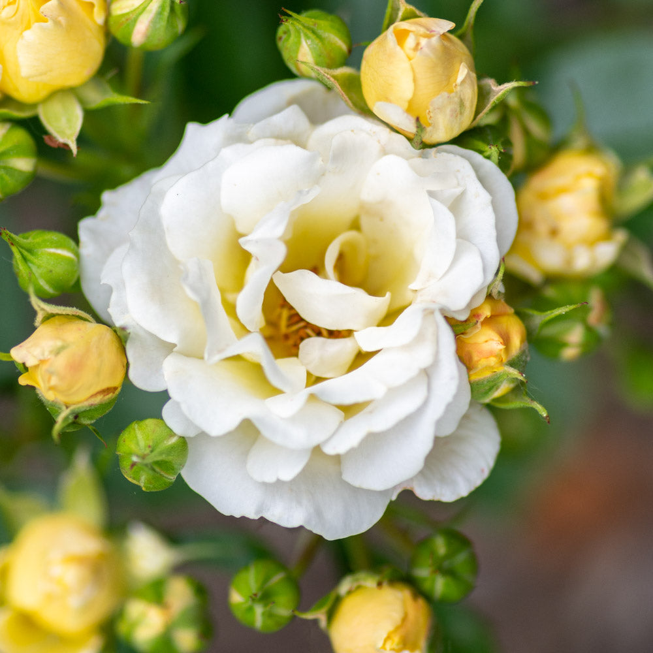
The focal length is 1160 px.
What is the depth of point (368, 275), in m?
0.183
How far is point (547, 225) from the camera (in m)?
0.194
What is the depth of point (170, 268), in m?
0.162
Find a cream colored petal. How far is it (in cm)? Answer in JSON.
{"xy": [330, 301], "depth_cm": 16.3}
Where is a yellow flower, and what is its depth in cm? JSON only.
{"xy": [567, 219], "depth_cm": 19.4}
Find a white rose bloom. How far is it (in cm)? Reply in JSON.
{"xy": [305, 308], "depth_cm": 16.8}
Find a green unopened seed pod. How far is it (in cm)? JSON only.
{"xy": [264, 595], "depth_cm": 17.8}
